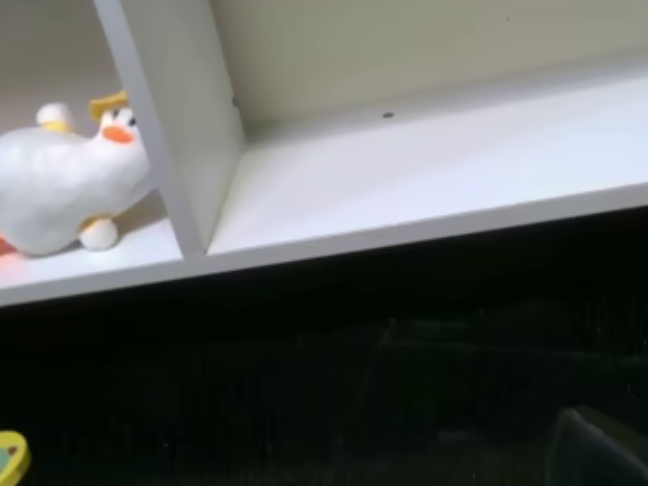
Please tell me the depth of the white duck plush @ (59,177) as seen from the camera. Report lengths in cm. Around 32.8 cm.
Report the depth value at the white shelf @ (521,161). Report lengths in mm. Around 343 mm.
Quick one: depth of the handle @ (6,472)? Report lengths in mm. Around 315 mm.
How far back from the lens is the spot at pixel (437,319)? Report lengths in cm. Around 37.4 cm.
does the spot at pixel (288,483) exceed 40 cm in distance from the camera No.
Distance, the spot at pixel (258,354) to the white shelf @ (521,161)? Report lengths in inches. Around 7.6 in.
